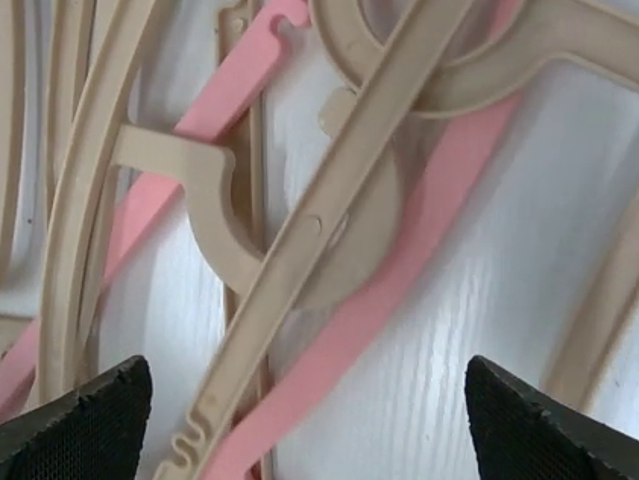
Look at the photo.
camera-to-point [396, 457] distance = 0.22 m
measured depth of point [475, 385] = 0.14 m
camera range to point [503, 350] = 0.20 m
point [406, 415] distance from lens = 0.21 m
